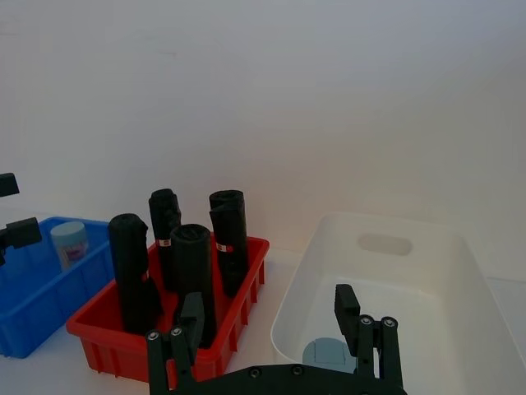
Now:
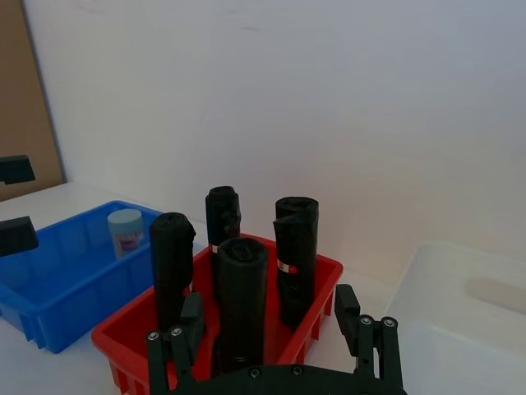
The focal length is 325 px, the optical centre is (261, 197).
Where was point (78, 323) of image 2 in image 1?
[41, 327]
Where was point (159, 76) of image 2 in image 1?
[84, 95]
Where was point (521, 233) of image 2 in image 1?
[390, 198]
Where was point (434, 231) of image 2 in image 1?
[334, 206]
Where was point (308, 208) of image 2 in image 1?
[235, 197]
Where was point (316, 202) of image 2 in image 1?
[241, 193]
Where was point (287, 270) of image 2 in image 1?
[225, 250]
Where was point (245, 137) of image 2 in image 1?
[173, 146]
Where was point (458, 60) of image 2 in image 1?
[332, 77]
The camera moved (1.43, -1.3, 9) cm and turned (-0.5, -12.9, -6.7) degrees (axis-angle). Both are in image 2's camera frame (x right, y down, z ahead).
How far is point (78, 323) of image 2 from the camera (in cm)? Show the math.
Match in image 1: (41, 327)
Lens distortion: small
With the camera's turn undone = (41, 327) rotated by (0.5, 12.9, 6.7) degrees = (124, 290)
Shift in x = 124 − 78 = 46 px
Pixels from centre = 124 − 261 = -137 px
Depth = (focal length × move right − pixels from centre × move ahead) ÷ shift = (325 × 1.43 − (-137) × 9) ÷ 46 = (464.75 − (-1233)) ÷ 46 = 1697.75 ÷ 46 = 36.9 cm
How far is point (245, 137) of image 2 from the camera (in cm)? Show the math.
Match in image 1: (173, 146)
Lens distortion: small
With the camera's turn undone = (173, 146) rotated by (0.5, 12.9, 6.7) degrees = (254, 139)
Shift in x = 254 − 245 = 9 px, too small to triangulate
Depth ≈ 53.8 cm
